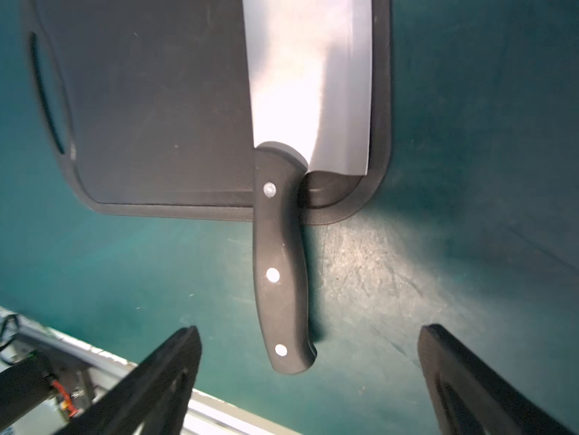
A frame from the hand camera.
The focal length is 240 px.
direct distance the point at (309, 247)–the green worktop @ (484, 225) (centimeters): 9
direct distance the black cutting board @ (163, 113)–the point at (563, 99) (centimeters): 22
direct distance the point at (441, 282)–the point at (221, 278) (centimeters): 15
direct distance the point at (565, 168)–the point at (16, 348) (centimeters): 67
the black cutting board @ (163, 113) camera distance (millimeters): 181
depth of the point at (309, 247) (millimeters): 156
